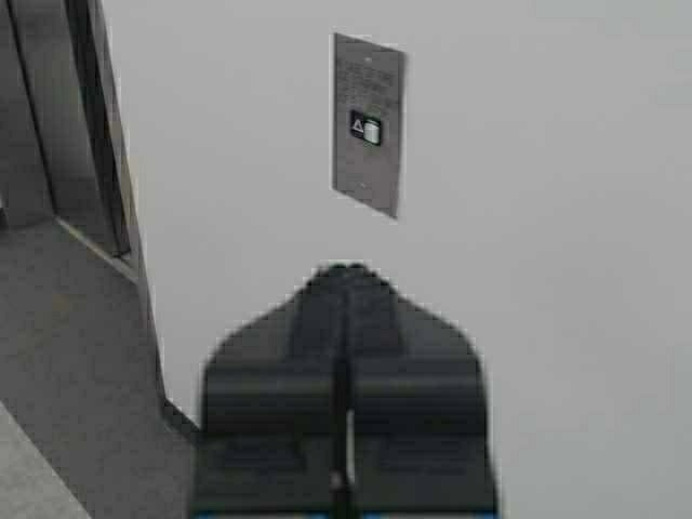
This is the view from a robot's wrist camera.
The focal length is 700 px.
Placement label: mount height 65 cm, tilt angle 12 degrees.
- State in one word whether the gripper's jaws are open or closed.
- Closed
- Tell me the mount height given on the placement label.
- The mount height is 65 cm.
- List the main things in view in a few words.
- Metal button panel, white wall, elevator, grey floor, black gripper
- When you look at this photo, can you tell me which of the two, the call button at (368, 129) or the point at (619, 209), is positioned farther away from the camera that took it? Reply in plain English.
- The call button at (368, 129) is farther.
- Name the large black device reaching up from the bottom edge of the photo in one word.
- Gripper
